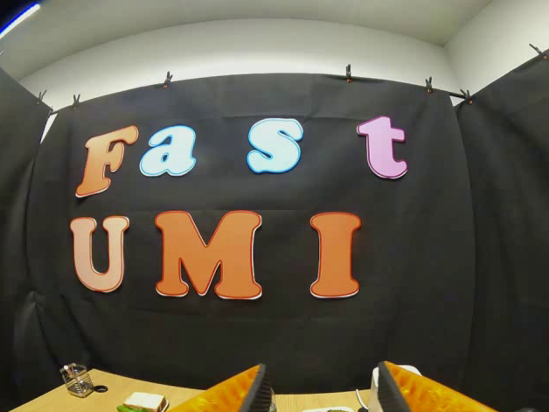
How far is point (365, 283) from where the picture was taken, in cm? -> 88.0
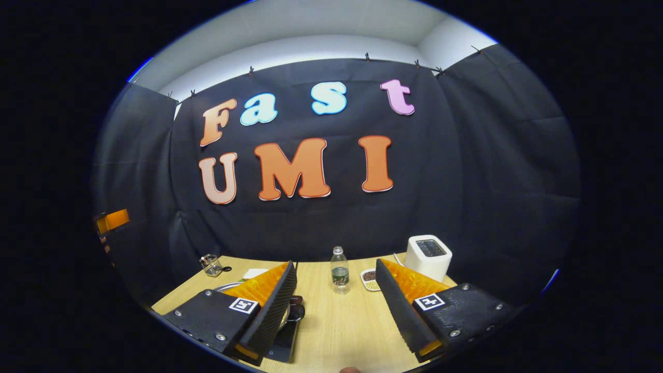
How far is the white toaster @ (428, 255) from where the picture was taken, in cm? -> 42.1
